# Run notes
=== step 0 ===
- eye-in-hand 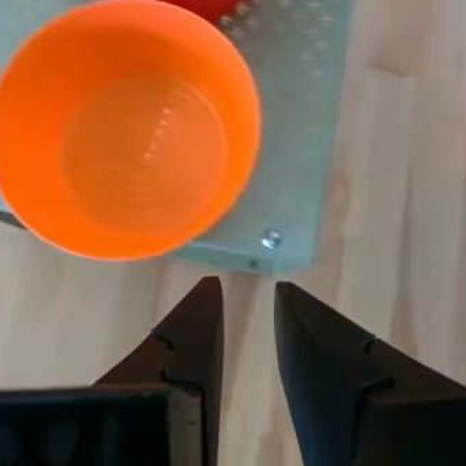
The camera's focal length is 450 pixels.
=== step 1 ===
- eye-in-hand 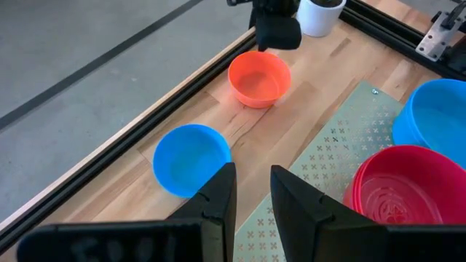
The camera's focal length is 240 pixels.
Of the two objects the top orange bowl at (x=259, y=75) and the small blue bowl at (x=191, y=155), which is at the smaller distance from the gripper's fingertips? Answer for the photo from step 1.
the small blue bowl
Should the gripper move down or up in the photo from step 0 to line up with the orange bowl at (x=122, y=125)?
up
